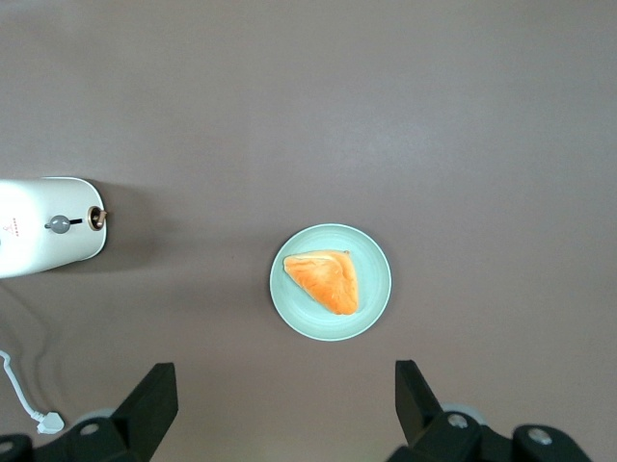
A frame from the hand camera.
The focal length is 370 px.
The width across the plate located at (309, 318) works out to 7.9 inches.
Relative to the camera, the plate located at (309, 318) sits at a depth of 25.0 inches.
